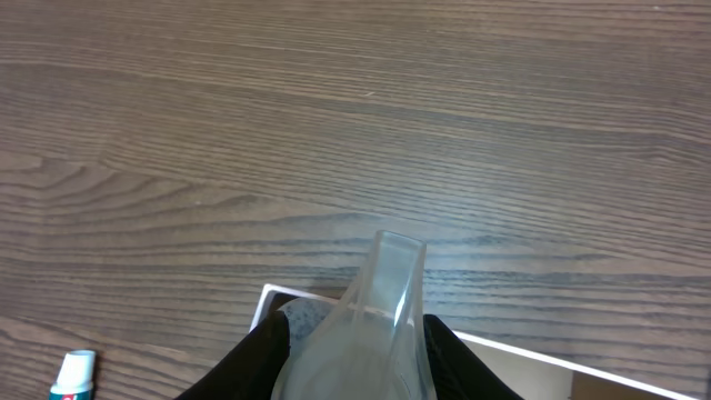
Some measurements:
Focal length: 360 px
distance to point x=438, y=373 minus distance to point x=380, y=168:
-20.6 centimetres
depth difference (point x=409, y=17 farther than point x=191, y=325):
6.7 centimetres
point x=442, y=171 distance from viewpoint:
27.7 centimetres
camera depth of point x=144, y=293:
26.0 centimetres
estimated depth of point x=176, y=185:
28.4 centimetres
